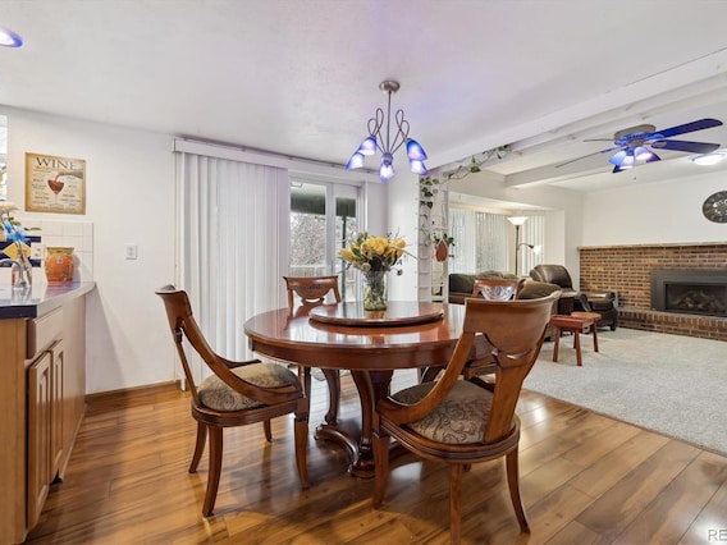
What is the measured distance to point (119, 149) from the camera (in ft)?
9.68

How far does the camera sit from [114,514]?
1.53 m

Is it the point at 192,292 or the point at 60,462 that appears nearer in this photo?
the point at 60,462

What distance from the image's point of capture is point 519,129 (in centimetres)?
289

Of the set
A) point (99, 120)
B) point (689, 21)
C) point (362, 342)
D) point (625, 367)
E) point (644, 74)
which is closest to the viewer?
point (362, 342)

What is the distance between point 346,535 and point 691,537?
52.2 inches

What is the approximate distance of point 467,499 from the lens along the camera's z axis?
157 cm

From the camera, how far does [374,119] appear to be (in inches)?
106

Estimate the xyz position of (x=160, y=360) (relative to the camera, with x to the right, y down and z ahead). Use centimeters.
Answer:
(-172, 75, 309)

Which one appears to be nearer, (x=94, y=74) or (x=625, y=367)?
(x=94, y=74)

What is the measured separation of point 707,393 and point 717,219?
3.74 meters

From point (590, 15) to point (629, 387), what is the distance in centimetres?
279

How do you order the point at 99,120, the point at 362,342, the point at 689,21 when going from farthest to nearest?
1. the point at 99,120
2. the point at 689,21
3. the point at 362,342

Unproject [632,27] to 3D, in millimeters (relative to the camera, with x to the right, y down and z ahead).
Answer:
(1310, -1189, 1644)

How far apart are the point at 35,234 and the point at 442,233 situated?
3.60 meters

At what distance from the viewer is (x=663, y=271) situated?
542 cm

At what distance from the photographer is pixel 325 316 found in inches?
70.3

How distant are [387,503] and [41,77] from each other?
3.05m

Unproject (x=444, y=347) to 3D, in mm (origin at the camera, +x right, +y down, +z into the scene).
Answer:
(301, 274, 1276)

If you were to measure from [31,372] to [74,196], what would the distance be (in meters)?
2.06

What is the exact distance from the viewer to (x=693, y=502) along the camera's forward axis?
4.88ft

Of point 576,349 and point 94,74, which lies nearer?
point 94,74

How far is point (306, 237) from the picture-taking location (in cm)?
396
